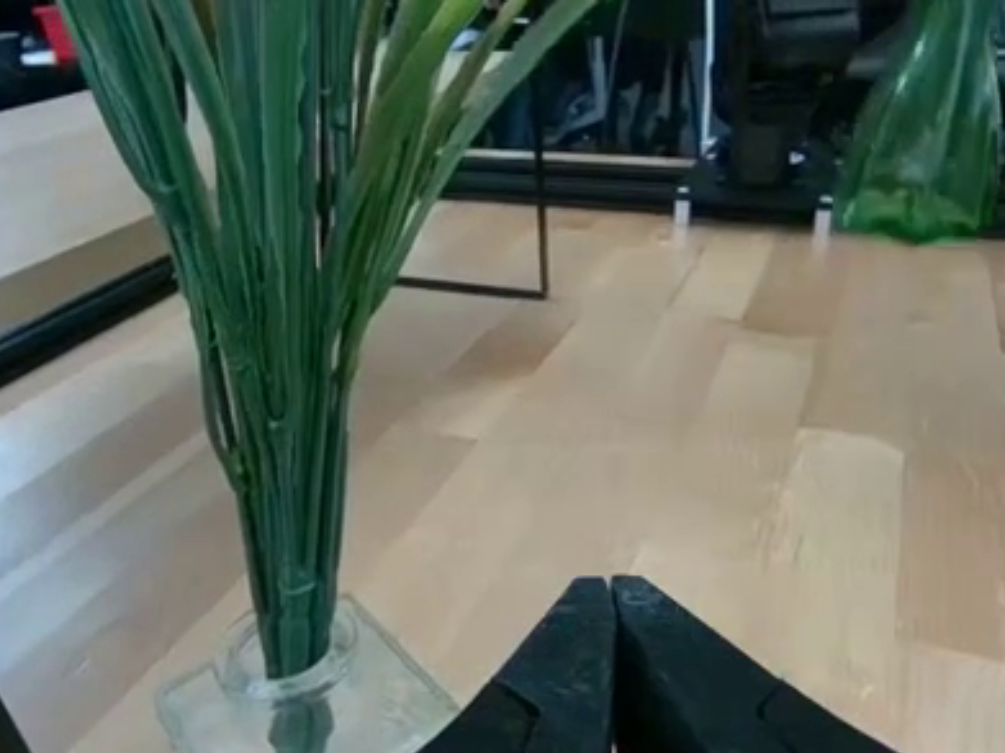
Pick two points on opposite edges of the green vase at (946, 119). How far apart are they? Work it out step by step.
Actual size ≈ 9.4 cm
Edges: (864, 105), (1001, 129)
Size in the image = √((1001 − 864)² + (129 − 105)²) = 139 px
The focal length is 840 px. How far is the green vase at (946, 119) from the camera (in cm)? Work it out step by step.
Depth = focal length × actual size ÷ size in the image = 840 × 9.4 ÷ 139 = 56.8 cm
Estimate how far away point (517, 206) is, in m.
0.720
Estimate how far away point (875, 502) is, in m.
0.351
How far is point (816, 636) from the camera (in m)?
0.290
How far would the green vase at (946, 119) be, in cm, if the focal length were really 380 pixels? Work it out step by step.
Depth = focal length × actual size ÷ size in the image = 380 × 9.4 ÷ 139 = 25.7 cm
